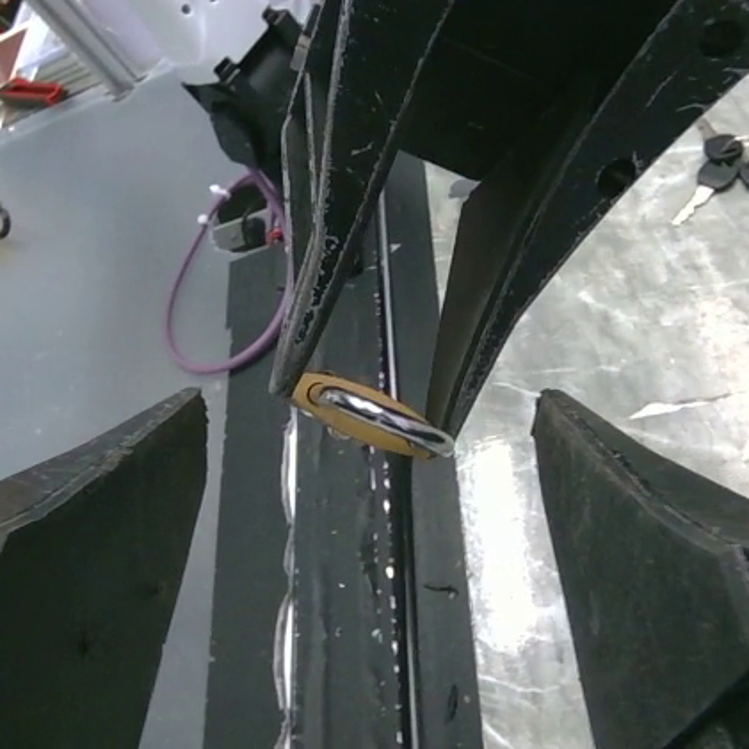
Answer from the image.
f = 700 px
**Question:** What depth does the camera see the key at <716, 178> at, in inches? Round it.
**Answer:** 17in

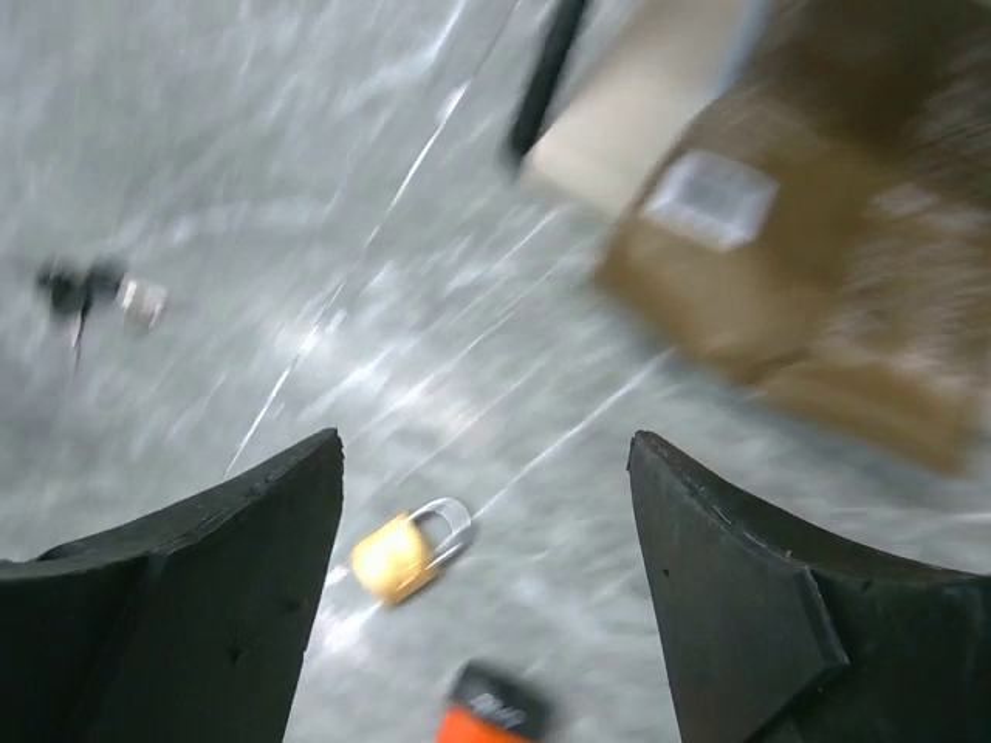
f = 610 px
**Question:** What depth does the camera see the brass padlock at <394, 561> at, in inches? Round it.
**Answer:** 12in

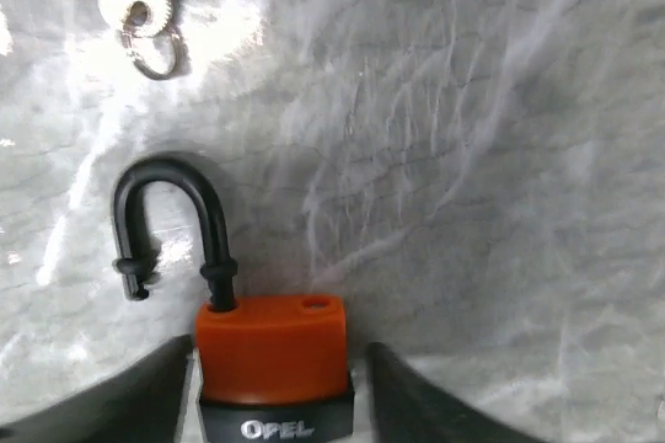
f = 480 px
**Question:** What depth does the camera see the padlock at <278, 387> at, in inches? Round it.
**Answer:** 5in

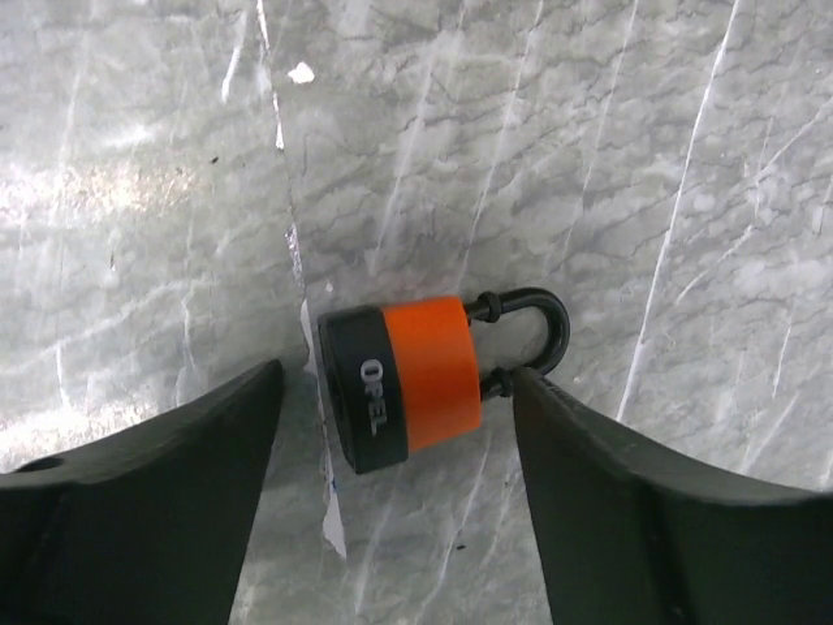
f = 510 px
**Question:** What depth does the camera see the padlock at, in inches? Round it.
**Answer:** 6in

